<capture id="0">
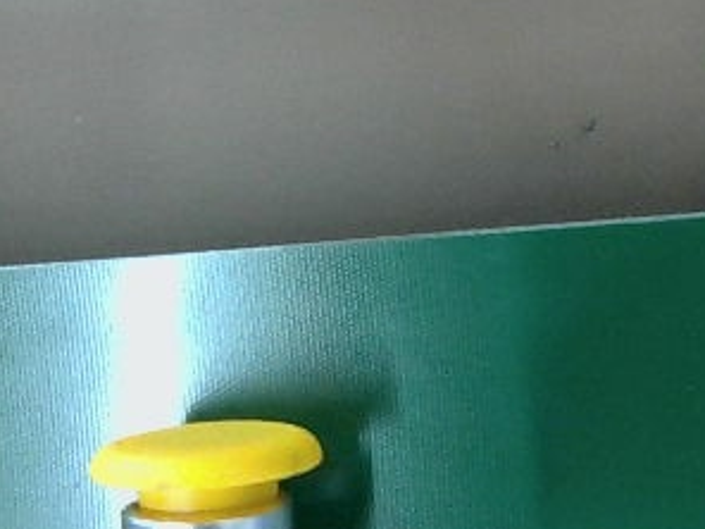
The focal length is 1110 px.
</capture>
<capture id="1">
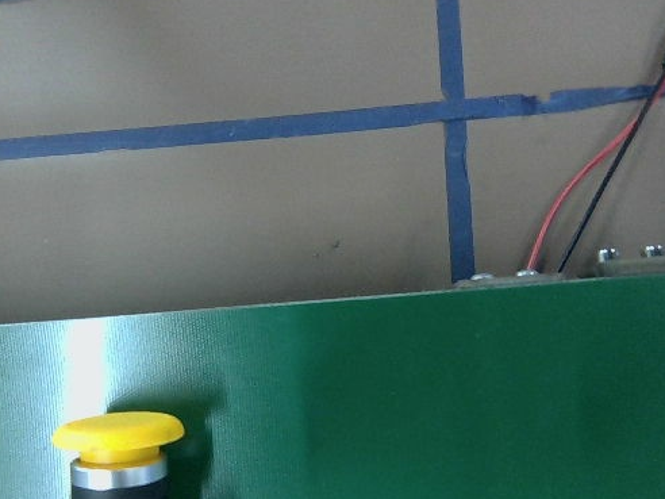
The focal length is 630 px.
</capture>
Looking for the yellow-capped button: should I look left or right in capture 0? Left
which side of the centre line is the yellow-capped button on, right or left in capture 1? Left
